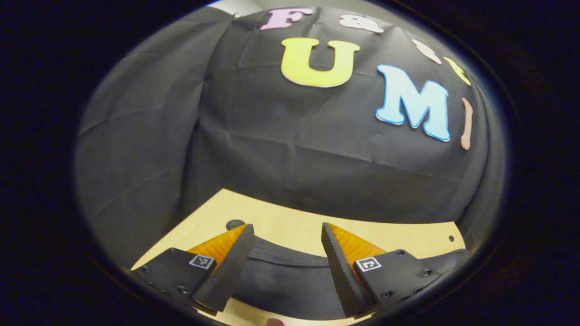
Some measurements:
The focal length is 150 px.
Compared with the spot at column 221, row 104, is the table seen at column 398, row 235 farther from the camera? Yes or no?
no

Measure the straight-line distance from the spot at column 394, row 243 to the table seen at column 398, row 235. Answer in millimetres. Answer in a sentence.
From the spot at column 394, row 243 to the table seen at column 398, row 235 it is 58 millimetres.

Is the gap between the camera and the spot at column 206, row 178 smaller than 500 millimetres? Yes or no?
no

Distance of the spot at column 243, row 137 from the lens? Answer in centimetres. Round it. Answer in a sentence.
The spot at column 243, row 137 lies at roughly 72 centimetres from the camera.

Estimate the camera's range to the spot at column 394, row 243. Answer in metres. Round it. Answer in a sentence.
In this image, the depth of the spot at column 394, row 243 is roughly 0.32 metres.

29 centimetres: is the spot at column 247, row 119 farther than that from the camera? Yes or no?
yes

